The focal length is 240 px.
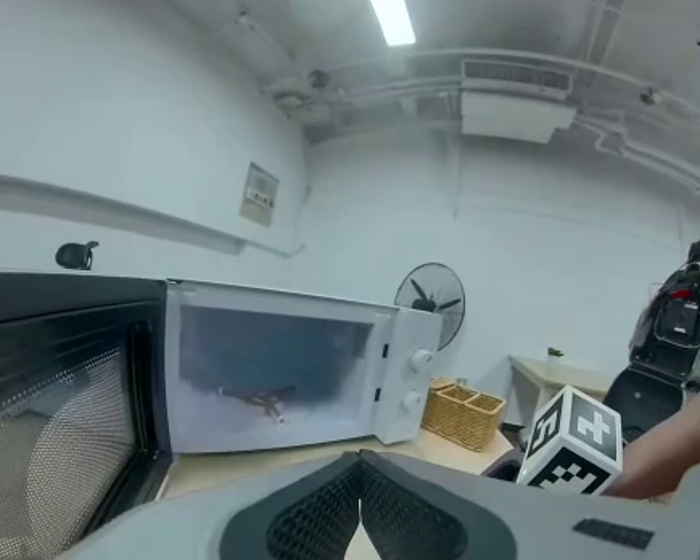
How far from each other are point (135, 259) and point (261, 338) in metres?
1.68

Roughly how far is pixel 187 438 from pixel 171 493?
0.08 meters

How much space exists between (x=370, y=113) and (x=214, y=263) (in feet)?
7.93

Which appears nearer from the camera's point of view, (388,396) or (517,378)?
(388,396)

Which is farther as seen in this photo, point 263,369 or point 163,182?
point 163,182

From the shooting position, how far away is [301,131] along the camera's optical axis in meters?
2.89

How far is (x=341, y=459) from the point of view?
0.278 feet

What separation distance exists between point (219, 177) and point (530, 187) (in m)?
2.86

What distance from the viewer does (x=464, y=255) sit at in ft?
7.37

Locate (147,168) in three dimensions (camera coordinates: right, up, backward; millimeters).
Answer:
(-1392, 849, -1411)

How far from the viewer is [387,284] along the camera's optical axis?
2.48 metres

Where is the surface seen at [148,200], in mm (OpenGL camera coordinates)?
(-1405, 627, -1463)

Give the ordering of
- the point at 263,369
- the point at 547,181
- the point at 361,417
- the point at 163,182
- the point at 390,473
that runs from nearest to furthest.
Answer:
the point at 390,473 < the point at 361,417 < the point at 263,369 < the point at 163,182 < the point at 547,181

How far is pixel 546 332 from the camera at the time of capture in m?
1.84

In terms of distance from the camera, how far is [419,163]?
2563 millimetres

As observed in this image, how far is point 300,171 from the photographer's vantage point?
296.8 cm

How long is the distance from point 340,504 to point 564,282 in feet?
8.70

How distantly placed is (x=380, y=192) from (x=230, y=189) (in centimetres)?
151.5

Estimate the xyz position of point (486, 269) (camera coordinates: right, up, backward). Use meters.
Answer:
(1.275, 0.134, -2.142)

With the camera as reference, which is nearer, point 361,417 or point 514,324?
point 361,417

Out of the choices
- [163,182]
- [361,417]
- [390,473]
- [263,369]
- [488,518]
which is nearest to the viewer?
[488,518]

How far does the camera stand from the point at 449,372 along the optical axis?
2105mm

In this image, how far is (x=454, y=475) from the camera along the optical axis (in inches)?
2.66
